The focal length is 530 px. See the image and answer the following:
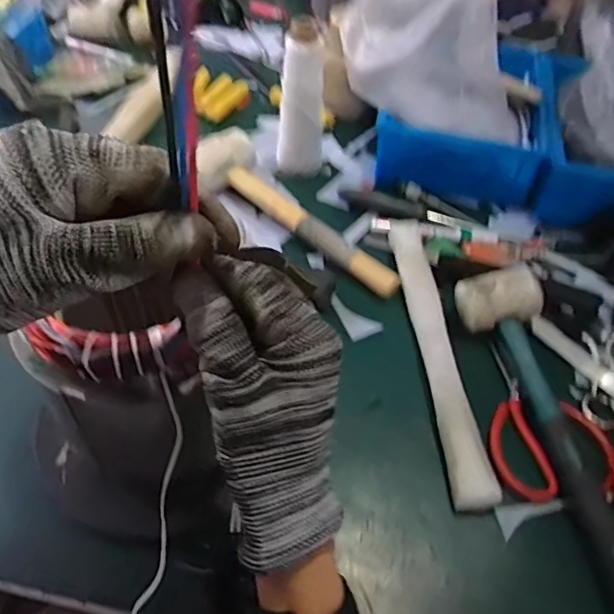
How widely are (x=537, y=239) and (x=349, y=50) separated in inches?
12.51

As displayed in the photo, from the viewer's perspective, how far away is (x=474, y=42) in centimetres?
60.1

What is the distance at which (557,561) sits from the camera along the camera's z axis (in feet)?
1.535

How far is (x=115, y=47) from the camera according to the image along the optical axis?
0.850m

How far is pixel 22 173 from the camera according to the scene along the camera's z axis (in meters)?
0.176

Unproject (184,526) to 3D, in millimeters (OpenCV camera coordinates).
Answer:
(-83, 149, 360)

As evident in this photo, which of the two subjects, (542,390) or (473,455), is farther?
(542,390)

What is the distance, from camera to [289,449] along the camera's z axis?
0.729ft

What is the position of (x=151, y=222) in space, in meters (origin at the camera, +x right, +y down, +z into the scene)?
(-0.057, -0.031, 0.194)

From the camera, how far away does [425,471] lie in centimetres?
40.9

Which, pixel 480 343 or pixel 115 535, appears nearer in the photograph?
pixel 115 535

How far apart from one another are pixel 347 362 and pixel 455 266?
0.523 feet

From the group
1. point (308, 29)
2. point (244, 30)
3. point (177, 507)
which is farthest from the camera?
point (244, 30)

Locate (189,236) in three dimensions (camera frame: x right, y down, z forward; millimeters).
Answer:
(-43, -26, 196)

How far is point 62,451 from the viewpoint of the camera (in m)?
0.397

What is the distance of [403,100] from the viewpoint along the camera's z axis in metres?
0.650

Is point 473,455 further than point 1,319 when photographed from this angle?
Yes

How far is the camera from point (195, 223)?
0.198m

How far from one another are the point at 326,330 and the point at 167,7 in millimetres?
971

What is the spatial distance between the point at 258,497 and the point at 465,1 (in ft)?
1.897

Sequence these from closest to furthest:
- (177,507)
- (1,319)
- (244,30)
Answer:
(1,319) → (177,507) → (244,30)

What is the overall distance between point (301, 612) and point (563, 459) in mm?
262

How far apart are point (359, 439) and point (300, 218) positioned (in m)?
0.245
